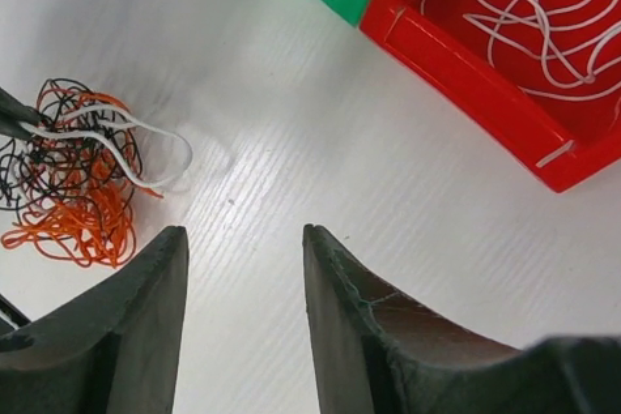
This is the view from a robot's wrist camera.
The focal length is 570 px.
Pushed sideways the short way to the frame's border, which border does the red tray seen at x=568, y=137 hit, right or left? Format: JSON

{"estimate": "right"}

After turning this image 90 degrees to the right, is the red tray seen at x=568, y=137 in the top or bottom half? Format: JSON

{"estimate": "bottom"}

